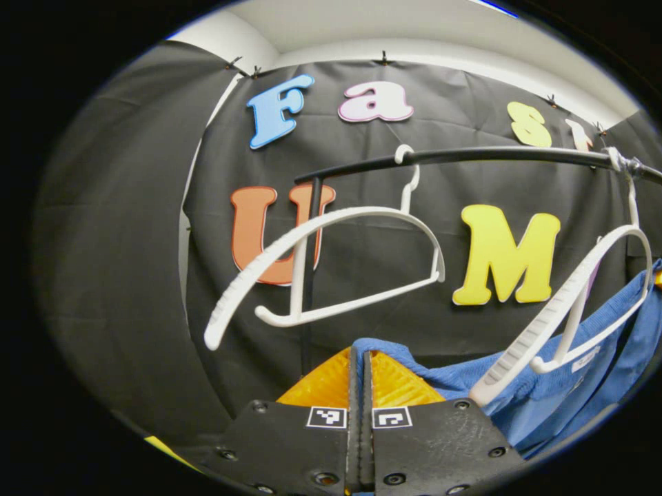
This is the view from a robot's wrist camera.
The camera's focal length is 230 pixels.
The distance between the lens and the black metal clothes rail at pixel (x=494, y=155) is 14.6 centimeters.
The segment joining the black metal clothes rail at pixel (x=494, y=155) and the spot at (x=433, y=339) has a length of 48.7 centimeters.
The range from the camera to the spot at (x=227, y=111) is 59.8 centimeters.
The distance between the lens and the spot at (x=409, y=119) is 49.8 centimeters.
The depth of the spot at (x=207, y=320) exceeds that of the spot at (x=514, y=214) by 15.5 centimeters.
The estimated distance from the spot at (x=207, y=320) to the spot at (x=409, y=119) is 90.4 centimeters.
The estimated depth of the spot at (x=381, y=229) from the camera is 49.7 centimeters.
